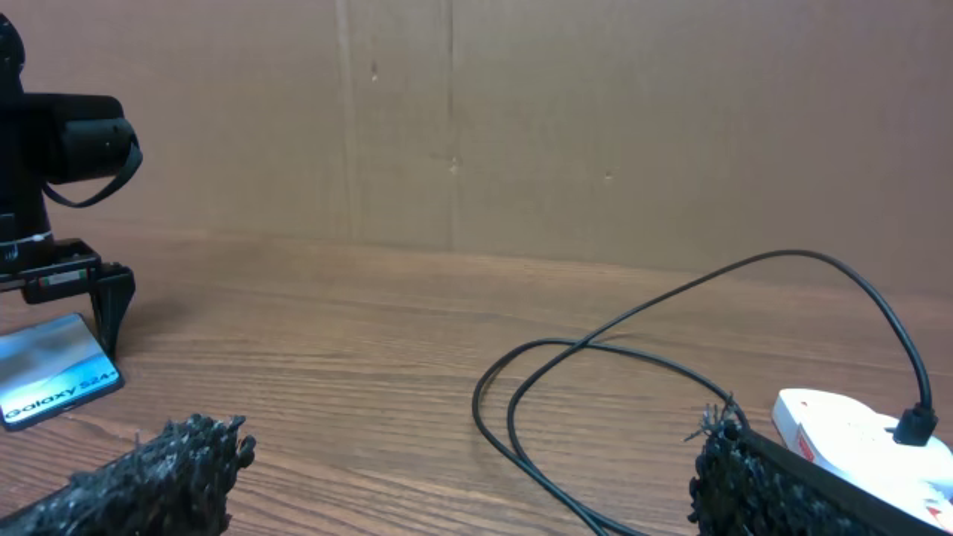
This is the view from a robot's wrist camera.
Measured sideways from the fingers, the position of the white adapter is 0.22 meters to the right.
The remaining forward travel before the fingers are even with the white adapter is 0.15 meters.
